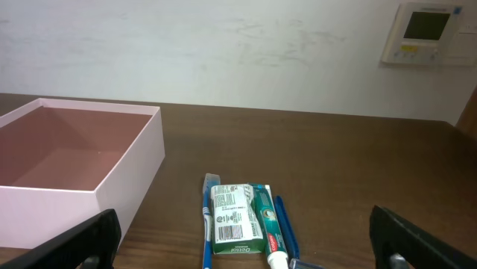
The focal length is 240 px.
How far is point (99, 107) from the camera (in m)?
0.38
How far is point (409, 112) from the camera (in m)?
0.63
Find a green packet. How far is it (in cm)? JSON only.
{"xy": [237, 238], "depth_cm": 25.1}
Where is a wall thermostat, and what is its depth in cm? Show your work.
Pixel: (425, 29)
Endpoints: (390, 32), (453, 35)
Size in pixels = √((453 − 390)² + (35 − 32)²) = 63 px
True size ≈ 14.2 cm
Depth = focal length × true size / size in pixels = 240 × 14.2 / 63 = 54.1 cm
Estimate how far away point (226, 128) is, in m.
0.53
